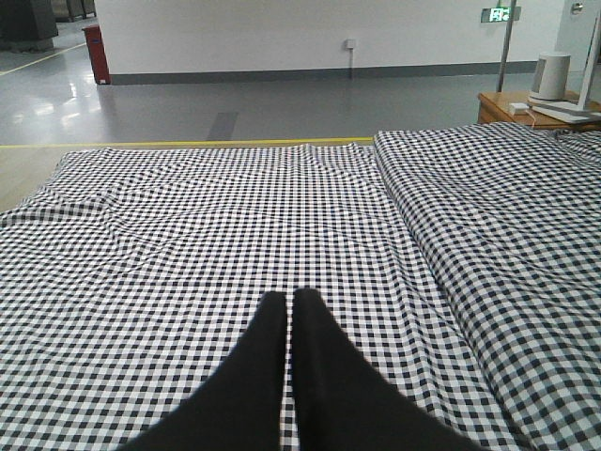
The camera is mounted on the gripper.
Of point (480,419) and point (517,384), point (480,419) is lower.
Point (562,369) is 8 cm above the work surface.
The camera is 52 cm above the work surface.
